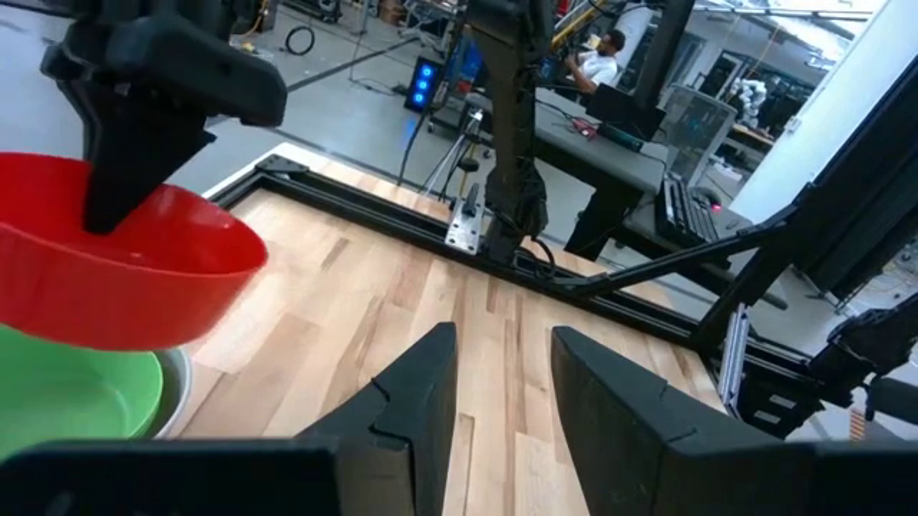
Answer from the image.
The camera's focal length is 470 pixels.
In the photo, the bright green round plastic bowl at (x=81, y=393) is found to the left of the gripper.
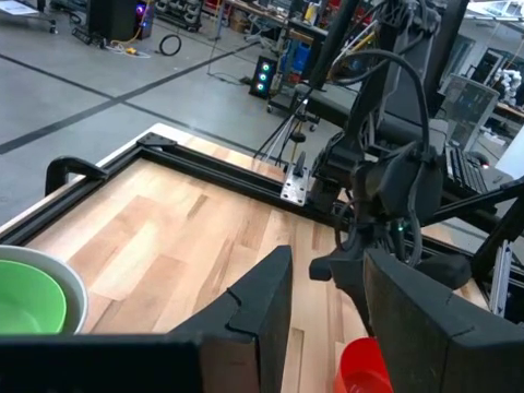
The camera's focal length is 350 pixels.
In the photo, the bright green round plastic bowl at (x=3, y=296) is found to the left of the gripper.
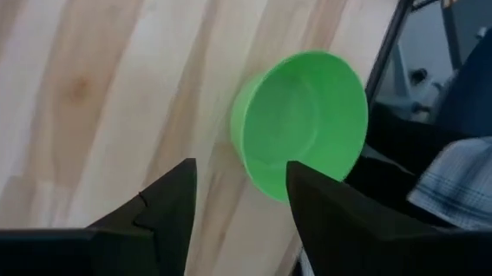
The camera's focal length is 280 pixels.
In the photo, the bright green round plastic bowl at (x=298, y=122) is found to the right of the gripper.
